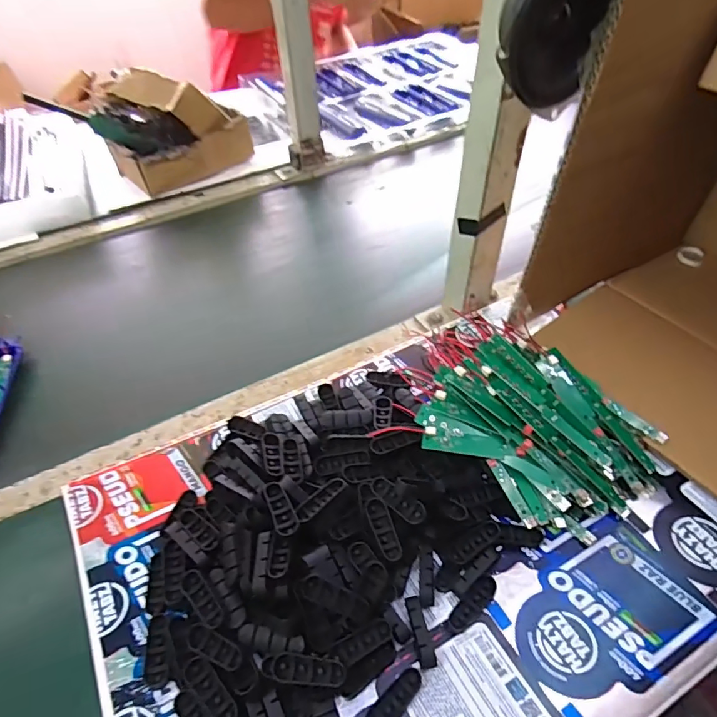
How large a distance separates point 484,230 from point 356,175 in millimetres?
484

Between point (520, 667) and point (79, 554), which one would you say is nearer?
point (520, 667)

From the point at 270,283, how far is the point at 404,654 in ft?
2.622

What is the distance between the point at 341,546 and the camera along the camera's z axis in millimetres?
359

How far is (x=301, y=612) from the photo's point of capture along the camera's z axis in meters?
0.321

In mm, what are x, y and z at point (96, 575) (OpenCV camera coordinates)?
(-212, 175, 375)

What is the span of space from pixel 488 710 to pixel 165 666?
224 millimetres

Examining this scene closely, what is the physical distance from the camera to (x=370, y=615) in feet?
1.059

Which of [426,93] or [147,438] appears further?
[426,93]

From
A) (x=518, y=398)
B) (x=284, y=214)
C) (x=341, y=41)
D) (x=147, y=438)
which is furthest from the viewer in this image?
(x=341, y=41)

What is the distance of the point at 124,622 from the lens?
0.352 m

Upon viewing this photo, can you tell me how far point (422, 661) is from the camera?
318 mm

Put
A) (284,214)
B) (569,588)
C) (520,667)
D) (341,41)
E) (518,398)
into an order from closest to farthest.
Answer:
(520,667)
(569,588)
(518,398)
(284,214)
(341,41)

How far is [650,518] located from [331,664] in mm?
283

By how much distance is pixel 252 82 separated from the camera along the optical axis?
1.087 meters

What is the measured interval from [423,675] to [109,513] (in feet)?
0.948

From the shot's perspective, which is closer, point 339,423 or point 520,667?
point 520,667

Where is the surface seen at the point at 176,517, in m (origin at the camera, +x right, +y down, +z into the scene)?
(-0.152, 0.134, 0.393)

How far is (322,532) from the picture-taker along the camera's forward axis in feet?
1.176

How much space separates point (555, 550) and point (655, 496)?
0.103 meters

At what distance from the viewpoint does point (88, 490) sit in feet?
1.383

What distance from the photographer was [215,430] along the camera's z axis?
473 mm

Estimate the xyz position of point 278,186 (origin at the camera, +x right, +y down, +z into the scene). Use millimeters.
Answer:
(-138, -294, 853)
